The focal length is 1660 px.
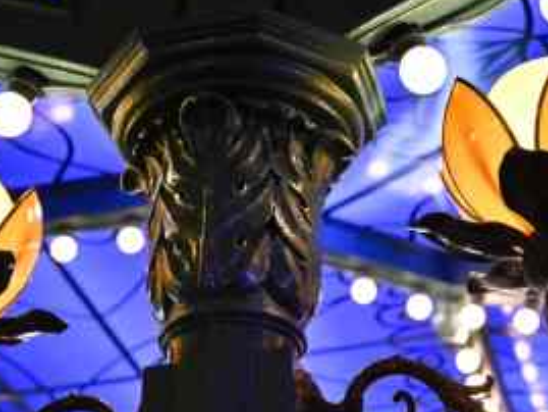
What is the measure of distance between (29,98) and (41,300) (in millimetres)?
5262

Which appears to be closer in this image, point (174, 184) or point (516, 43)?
point (174, 184)

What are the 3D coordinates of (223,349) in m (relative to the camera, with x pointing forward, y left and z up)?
(2.14, 0.07, -0.18)

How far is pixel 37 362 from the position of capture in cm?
836

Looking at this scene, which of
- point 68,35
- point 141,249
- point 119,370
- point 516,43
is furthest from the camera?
point 119,370

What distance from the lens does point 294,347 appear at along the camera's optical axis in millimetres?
2196

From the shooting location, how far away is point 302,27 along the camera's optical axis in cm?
228

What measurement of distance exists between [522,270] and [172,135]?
51cm

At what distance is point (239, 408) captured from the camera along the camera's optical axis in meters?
2.12

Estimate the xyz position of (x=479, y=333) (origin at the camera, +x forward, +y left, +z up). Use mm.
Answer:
(7531, -933, -578)

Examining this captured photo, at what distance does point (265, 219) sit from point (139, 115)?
0.85 ft

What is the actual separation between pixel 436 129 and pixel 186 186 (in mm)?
3790

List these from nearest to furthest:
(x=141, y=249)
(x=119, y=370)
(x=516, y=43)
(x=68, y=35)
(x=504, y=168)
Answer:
1. (x=504, y=168)
2. (x=68, y=35)
3. (x=516, y=43)
4. (x=141, y=249)
5. (x=119, y=370)

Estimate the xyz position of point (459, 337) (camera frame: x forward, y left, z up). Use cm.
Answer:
(729, -81, -58)

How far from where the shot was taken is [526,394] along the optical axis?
8524 millimetres

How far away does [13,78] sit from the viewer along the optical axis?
254 cm

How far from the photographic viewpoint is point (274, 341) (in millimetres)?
2165

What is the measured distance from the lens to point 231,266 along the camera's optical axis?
2.17m

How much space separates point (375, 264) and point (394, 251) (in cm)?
10

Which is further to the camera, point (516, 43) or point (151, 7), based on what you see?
point (516, 43)

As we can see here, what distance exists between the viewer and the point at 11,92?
2540mm

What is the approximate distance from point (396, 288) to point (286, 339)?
4.86 meters
